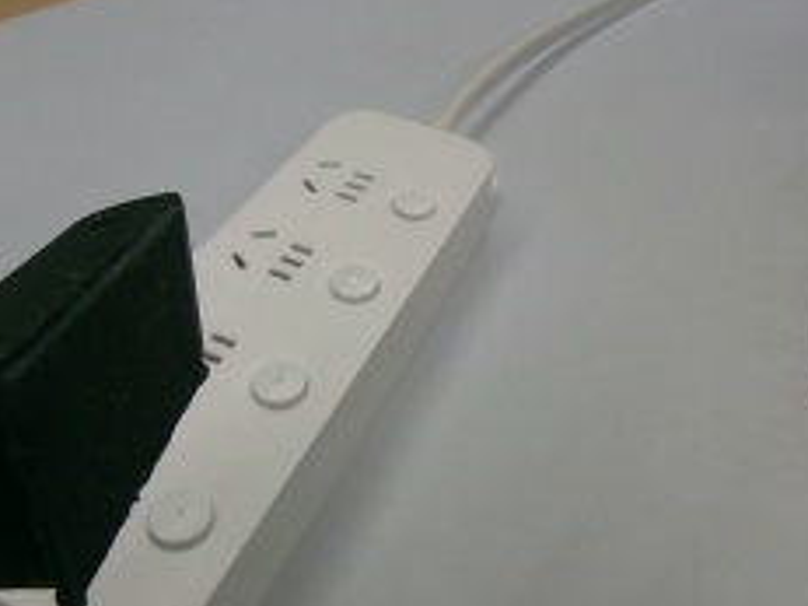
In this photo, of the round button near (180, 523) and the power strip near (334, 260), the one closer to the camera is the round button.
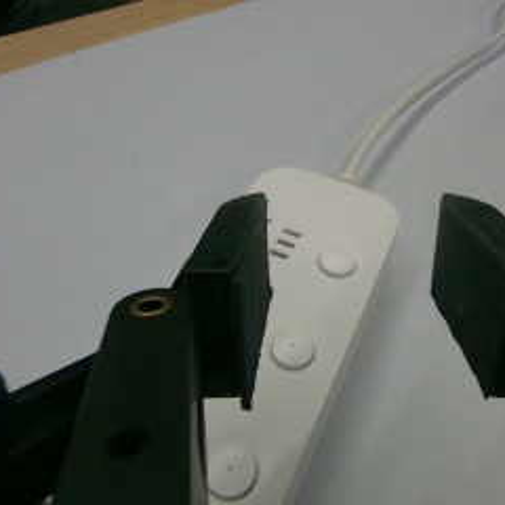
In this photo, of the round button near (293, 350) and the power strip, the one closer to the camera is the round button.
